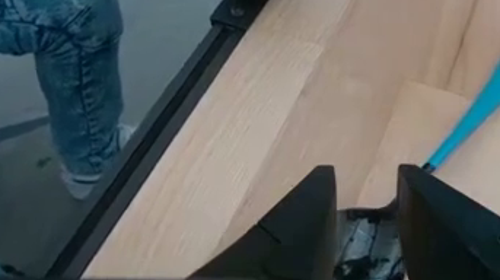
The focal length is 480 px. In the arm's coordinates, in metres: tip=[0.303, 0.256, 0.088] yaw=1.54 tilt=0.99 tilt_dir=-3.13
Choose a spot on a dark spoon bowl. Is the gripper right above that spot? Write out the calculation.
Dark spoon bowl: pixel (359, 260)
Where the gripper would land: (361, 271)
Gap right in the picture: about 0.000 m
Gap up in the picture: about 0.005 m
Picture right, in the arm's axes = (cos(yaw), sin(yaw)) = (cos(1.54), sin(1.54)) = (0.031, 1.000)
Picture up, in the arm's axes = (-sin(yaw), cos(yaw)) = (-1.000, 0.031)
Move = gap right * picture right + gap up * picture up = 0.000 * (0.031, 1.000) + 0.005 * (-1.000, 0.031) = (-0.005, 0.000) m
New position = tip + move = (0.303, 0.256) + (-0.005, 0.000) = (0.298, 0.256) m
Distance to move = sqrt((-0.005)^2 + 0.000^2) = 0.005 m
Lined up (within 0.02 m)? 0.005 < 0.02, so yes
